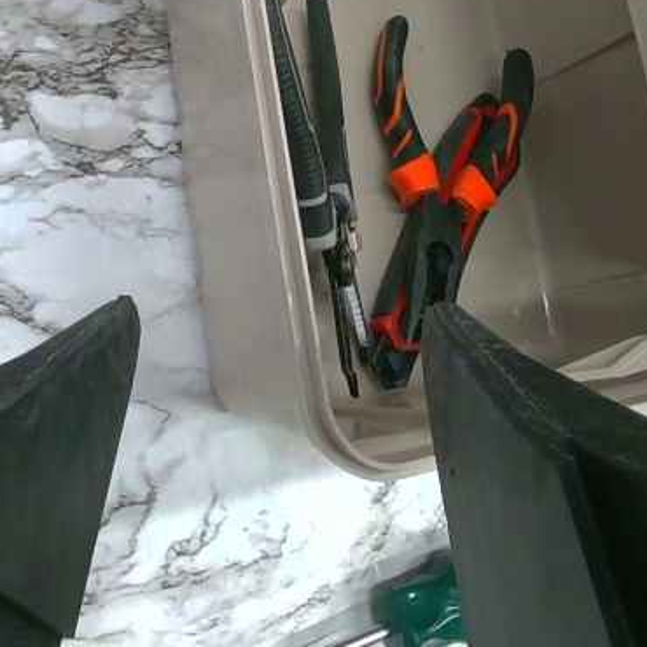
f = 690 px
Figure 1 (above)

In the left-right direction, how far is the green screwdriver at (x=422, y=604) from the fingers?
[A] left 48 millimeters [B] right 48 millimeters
B
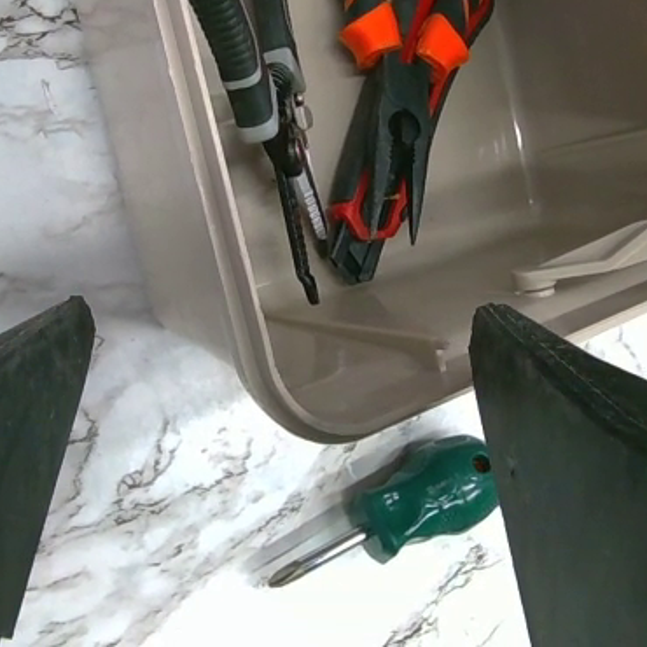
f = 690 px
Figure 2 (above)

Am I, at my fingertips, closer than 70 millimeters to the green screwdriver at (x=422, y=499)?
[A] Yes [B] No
B
